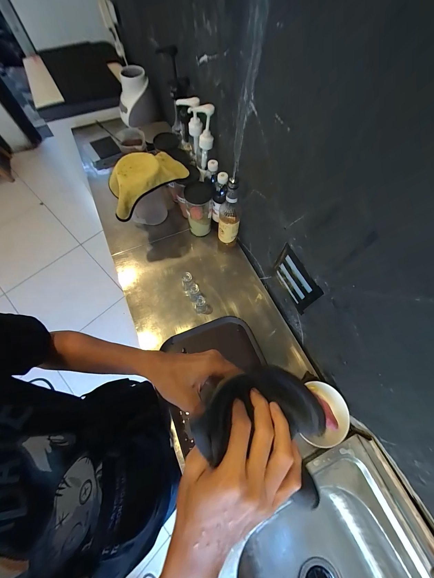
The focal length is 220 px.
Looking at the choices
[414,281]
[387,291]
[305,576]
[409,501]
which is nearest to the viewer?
[414,281]

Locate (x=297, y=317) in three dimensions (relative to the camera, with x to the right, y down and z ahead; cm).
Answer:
(24.2, 8.6, 65.7)

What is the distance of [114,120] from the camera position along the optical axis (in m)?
1.112

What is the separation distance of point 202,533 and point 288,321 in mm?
596

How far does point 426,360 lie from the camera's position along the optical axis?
1.084 feet

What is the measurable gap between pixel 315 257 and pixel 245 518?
0.434 meters

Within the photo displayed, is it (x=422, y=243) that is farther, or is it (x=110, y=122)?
(x=110, y=122)

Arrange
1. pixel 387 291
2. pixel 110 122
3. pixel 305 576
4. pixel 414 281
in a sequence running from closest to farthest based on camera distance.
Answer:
pixel 414 281 < pixel 387 291 < pixel 305 576 < pixel 110 122

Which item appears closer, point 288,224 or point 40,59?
point 288,224

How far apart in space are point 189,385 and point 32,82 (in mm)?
1923

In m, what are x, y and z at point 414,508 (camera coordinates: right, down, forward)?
(0.433, 0.482, 0.478)

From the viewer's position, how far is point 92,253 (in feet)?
5.625

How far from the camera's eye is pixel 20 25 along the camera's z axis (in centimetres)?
123.6

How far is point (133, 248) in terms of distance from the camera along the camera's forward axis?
83.3 cm

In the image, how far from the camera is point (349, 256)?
0.379m

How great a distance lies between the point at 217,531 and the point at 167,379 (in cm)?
14.5

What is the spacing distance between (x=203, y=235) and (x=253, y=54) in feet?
1.702

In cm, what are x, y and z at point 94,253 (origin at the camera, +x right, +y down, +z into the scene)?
(-96.1, -28.3, 171.0)

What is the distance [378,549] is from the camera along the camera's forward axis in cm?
57.1

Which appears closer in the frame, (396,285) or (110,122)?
(396,285)

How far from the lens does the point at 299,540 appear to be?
597mm

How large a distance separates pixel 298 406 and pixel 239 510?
10.5 cm

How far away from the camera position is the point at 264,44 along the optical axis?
1.222ft
